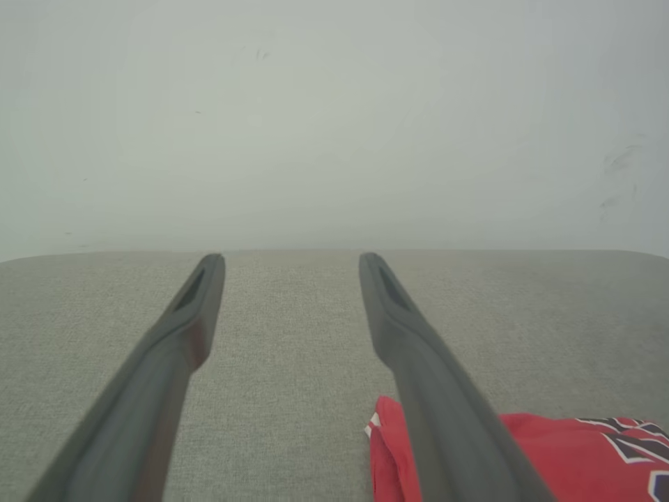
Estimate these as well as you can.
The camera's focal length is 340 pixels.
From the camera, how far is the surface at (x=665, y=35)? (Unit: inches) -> 24.0
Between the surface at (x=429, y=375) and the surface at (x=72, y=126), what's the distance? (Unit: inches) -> 27.1
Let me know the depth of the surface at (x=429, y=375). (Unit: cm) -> 6.8
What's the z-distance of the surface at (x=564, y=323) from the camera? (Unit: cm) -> 38.4
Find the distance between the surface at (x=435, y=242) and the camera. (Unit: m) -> 0.746
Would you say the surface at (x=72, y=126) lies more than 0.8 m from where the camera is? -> nope
